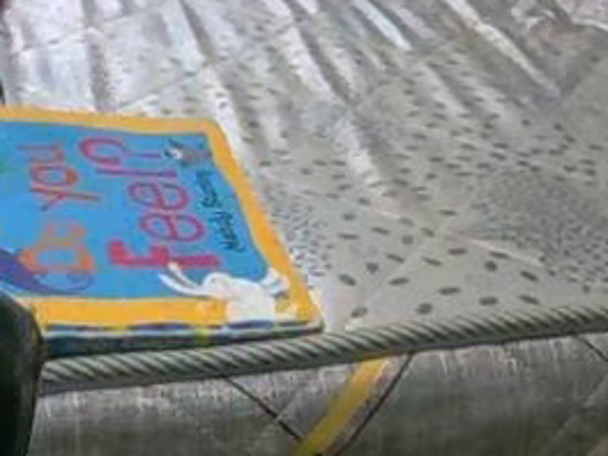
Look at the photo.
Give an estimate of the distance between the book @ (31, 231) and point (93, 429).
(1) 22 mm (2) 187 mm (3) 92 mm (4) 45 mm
(3) 92 mm
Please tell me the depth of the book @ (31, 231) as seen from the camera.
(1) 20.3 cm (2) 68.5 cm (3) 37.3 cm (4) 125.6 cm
(3) 37.3 cm
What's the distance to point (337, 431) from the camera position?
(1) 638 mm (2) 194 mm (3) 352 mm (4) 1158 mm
(3) 352 mm
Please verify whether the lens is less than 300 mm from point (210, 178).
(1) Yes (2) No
(2) No
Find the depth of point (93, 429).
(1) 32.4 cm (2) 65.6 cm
(1) 32.4 cm
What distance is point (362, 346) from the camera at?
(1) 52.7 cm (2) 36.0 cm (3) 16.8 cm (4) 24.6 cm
(2) 36.0 cm
